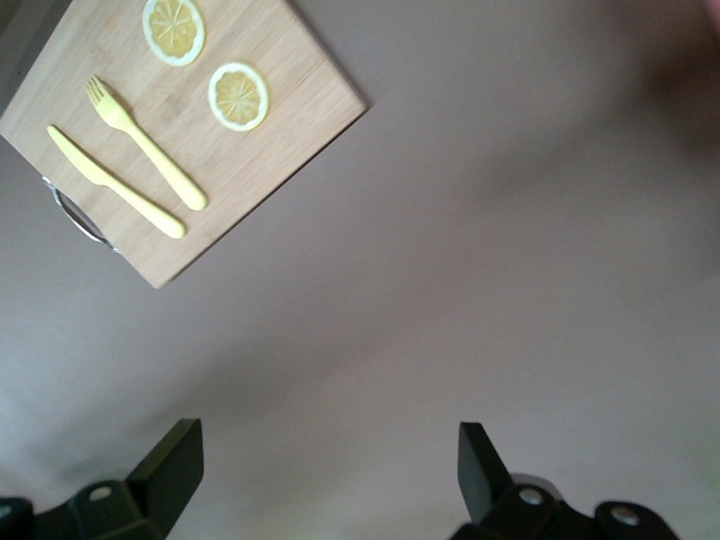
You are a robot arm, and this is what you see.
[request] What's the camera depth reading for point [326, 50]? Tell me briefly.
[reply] Roughly 38.2 cm from the viewpoint.
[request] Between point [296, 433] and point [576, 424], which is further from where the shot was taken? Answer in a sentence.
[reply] Point [296, 433] is further away.
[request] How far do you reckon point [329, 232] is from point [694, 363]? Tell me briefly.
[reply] About 40.8 cm, straight-line.
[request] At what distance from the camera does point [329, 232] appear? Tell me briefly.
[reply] Around 46.0 cm.
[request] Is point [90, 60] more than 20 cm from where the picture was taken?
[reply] Yes.
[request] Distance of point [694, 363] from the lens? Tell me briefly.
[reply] About 45.2 cm from the camera.
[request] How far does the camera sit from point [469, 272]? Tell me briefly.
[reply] Somewhere near 45.2 cm.
